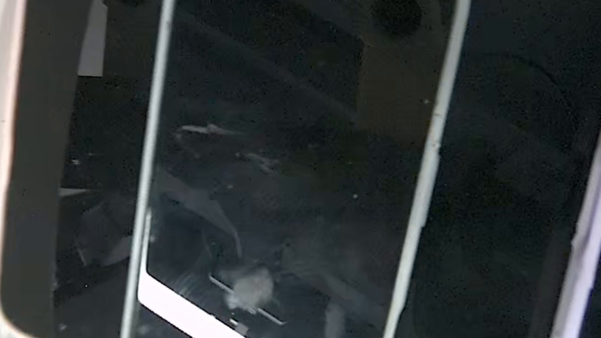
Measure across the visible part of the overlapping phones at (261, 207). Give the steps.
True span ≈ 7.2 cm
Edge pixels: (139, 186), (410, 233)
Apparent span = √((410 - 139)² + (233 - 186)²) = 275 px
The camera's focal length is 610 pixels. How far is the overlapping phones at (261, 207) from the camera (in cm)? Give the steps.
Distance from the camera = focal length × true span / apparent span = 610 × 7.2 / 275 = 16.0 cm
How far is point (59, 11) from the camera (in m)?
0.184
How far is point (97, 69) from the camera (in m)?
0.181
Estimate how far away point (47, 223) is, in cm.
19.3
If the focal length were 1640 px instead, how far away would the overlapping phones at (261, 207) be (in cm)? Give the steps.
Distance from the camera = focal length × true span / apparent span = 1640 × 7.2 / 275 = 42.9 cm
